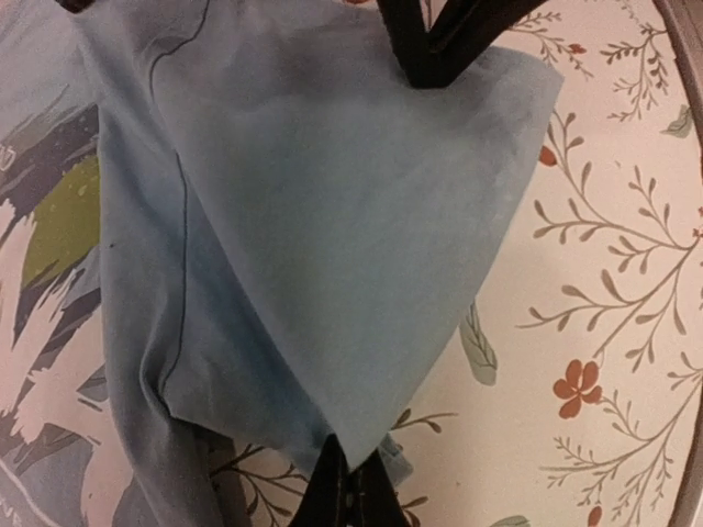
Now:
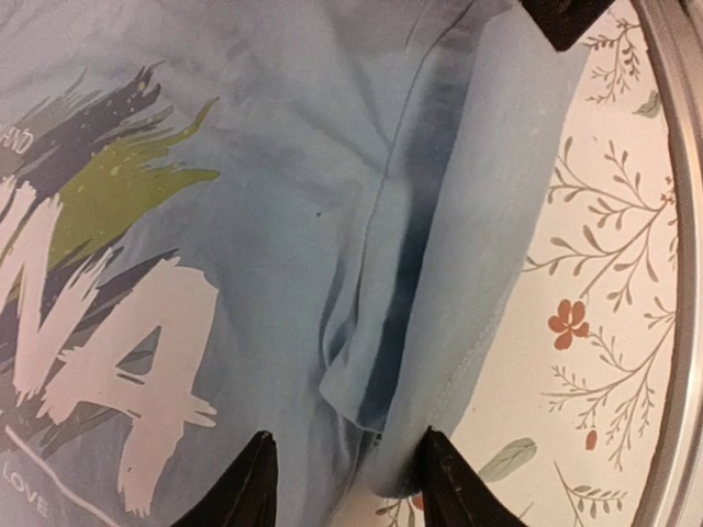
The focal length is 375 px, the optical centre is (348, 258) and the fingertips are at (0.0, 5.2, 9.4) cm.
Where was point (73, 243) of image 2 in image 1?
[43, 263]
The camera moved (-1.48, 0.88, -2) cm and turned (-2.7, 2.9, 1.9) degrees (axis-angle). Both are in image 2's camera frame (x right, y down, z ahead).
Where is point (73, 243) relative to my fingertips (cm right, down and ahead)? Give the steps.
Same point in image 1: (43, 263)
Lens distortion: too large to triangulate
Depth: about 14.8 cm
Right of the camera: about -13.3 cm
Down from the camera: about -0.7 cm
From the fingertips = (right, down, depth) - fingertips = (-13.3, -0.7, 14.8) - (0.0, 5.2, 9.4) = (-13.3, -5.9, 5.4) cm
Between the fingers? no
